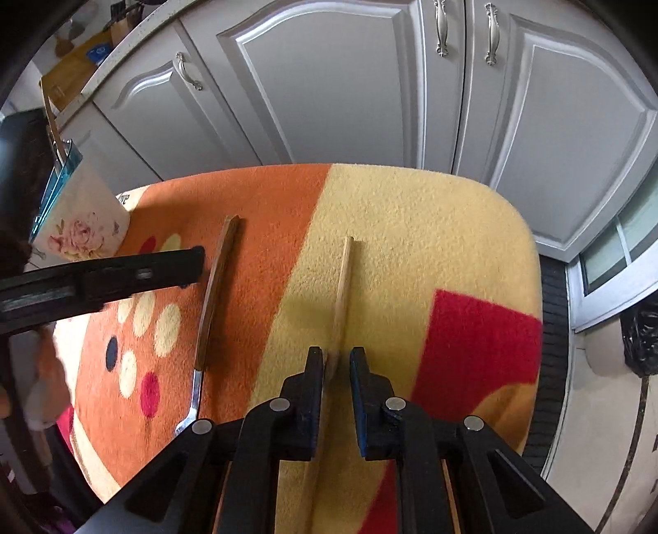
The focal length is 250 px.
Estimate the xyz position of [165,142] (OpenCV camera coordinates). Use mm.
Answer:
(-465, -420, 509)

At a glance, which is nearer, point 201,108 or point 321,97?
point 321,97

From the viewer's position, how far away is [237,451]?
0.184ft

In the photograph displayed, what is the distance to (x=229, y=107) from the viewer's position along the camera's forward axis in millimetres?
395

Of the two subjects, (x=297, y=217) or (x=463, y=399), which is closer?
(x=463, y=399)

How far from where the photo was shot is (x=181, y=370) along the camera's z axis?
146mm

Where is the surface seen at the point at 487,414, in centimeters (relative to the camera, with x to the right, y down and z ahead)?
(8.0, 6.3, 10.0)

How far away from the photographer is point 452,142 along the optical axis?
363mm

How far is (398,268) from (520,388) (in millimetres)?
99

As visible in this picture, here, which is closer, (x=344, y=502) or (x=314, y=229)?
(x=344, y=502)

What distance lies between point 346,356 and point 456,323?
0.200 ft

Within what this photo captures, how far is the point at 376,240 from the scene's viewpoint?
0.490ft

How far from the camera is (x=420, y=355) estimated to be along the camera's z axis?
121 mm

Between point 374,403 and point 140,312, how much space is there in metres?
0.20

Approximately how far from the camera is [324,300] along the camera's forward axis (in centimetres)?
14.3

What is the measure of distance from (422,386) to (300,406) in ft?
0.22

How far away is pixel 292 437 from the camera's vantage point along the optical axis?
0.07 metres
